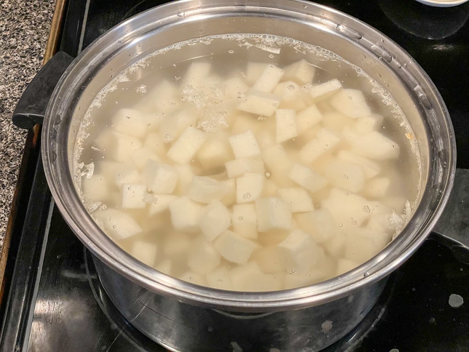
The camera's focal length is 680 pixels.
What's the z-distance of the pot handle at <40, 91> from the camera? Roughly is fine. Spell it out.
Fifty centimetres.
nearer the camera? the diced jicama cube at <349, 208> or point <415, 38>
The diced jicama cube at <349, 208>.
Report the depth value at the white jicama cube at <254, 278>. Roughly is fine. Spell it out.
Forty-six centimetres.
